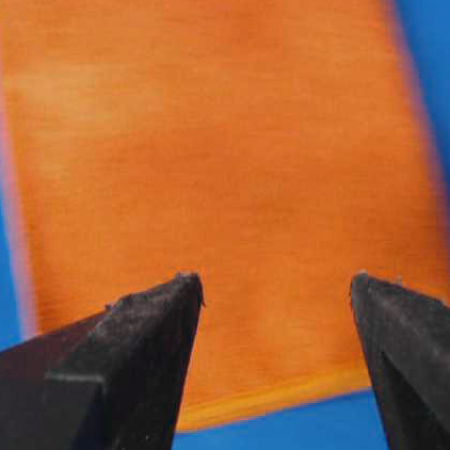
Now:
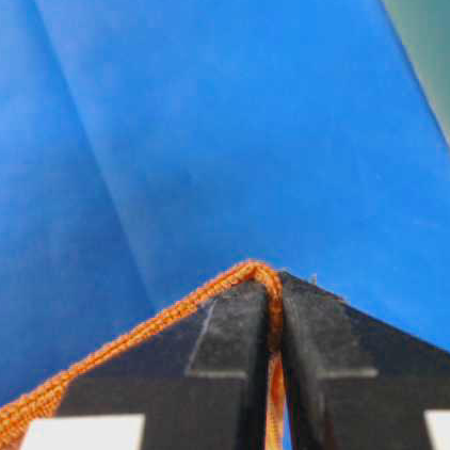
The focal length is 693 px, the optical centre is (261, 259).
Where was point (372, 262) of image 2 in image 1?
out of view
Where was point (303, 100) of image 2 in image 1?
out of view
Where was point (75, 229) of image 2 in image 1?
out of view
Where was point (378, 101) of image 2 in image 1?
out of view
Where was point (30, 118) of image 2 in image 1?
out of view
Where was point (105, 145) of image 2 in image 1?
out of view
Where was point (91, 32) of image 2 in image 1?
out of view
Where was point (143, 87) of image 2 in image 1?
out of view
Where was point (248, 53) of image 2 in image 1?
out of view
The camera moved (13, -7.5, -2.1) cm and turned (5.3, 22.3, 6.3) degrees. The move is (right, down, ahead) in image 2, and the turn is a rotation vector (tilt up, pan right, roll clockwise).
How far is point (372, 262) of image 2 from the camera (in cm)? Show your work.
Match in image 1: out of view, so can't triangulate
Depth ≈ 33.7 cm
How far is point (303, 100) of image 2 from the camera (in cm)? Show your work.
Match in image 1: out of view, so can't triangulate
Depth ≈ 36.0 cm
